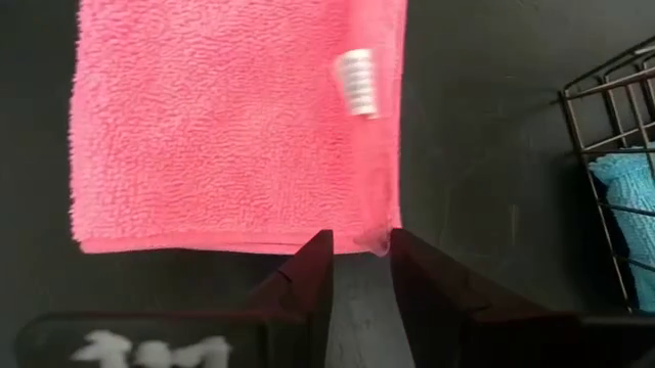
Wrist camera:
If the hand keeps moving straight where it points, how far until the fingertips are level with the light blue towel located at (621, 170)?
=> 0.053 m
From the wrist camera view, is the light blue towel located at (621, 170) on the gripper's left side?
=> No
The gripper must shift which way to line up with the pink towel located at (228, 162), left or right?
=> Left
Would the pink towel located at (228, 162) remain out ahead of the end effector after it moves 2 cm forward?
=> Yes
